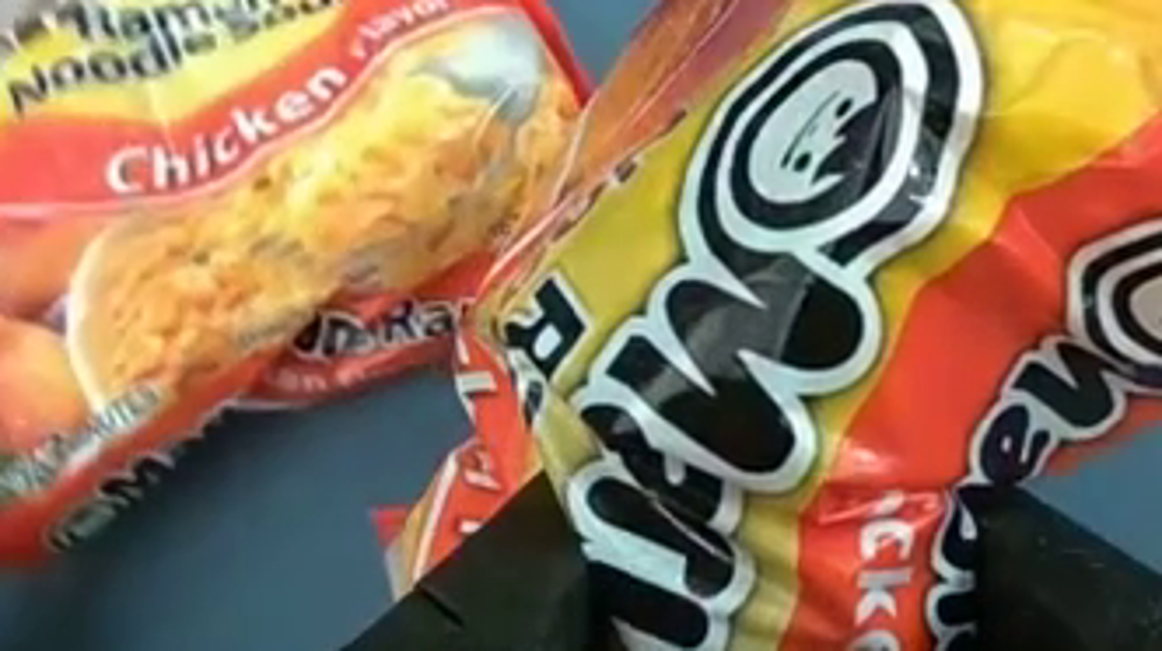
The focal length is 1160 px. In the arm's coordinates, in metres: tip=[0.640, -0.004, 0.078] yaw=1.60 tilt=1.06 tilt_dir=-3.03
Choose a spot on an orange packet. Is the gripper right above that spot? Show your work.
Orange packet: at (971, 218)
Spot straight below the gripper: (778, 511)
Offset right in the picture ≈ 0.015 m
Offset up in the picture ≈ -0.005 m, ignoring height (the point only appears above the landing spot because of the viewpoint)
Picture right, in the arm's axes = (cos(yaw), sin(yaw)) = (cos(1.60), sin(1.60)) = (-0.029, 1.000)
Picture up, in the arm's axes = (-sin(yaw), cos(yaw)) = (-1.000, -0.029)
Move = offset right · picture right + offset up · picture up = 0.015 · (-0.029, 1.000) + (-0.005) · (-1.000, -0.029) = (0.005, 0.015) m
Goal = tip + move = (0.640, -0.004) + (0.005, 0.015) = (0.645, 0.011) m
Distance to move = √(0.005² + 0.015²) = 0.016 m
Lined up (within 0.02 m)? 0.016 < 0.02, so yes
